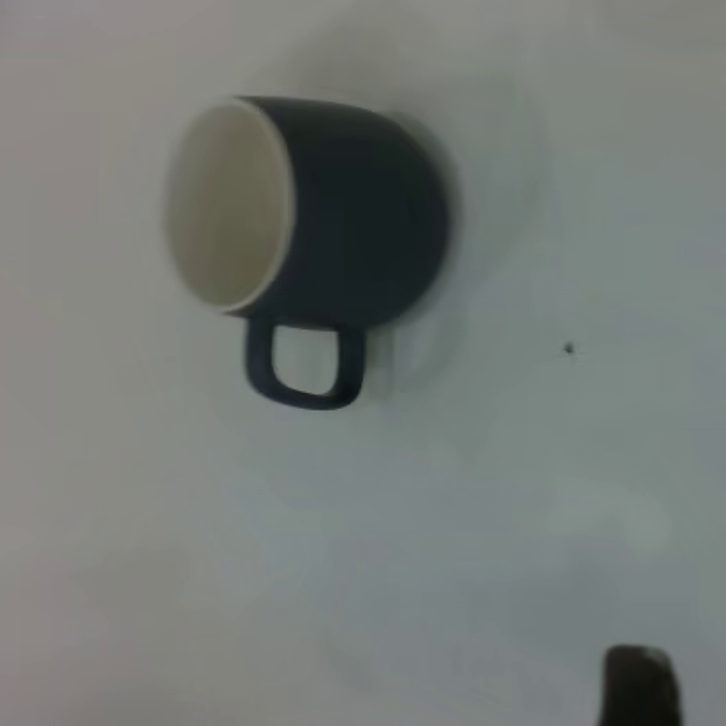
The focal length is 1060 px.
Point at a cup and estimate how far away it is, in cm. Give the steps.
Pixel: (307, 209)
Edge pixels: (174, 156), (406, 309)
Apparent size = √((406 − 174)² + (309 − 156)²) = 278 px
True size ≈ 10.8 cm
Depth = focal length × true size / apparent size = 1060 × 10.8 / 278 = 41.2 cm
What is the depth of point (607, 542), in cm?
41.3
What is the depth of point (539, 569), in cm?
43.4
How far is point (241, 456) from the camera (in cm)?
54.5
